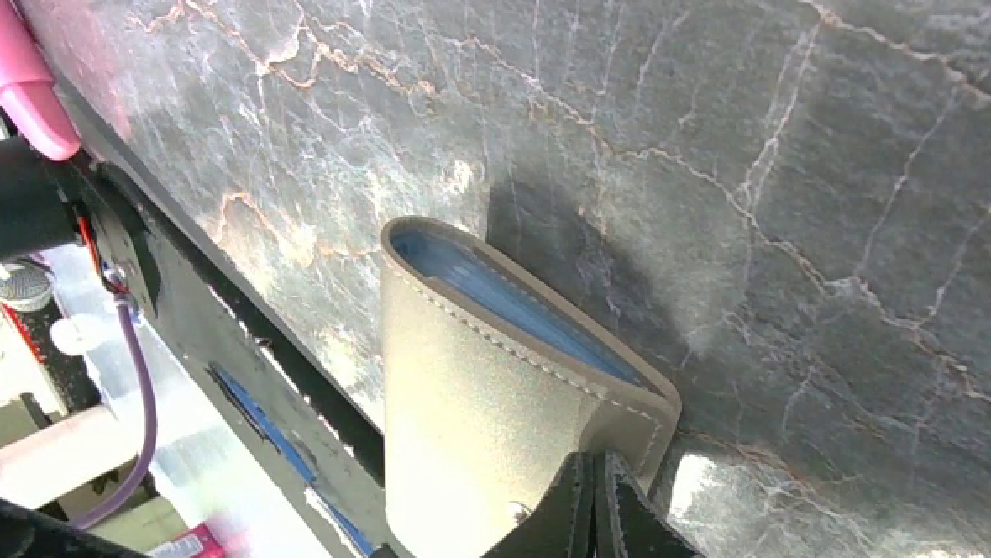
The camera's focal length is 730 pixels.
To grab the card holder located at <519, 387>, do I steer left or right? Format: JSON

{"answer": "left"}

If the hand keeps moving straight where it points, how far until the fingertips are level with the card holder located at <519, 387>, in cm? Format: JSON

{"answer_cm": 1.2}

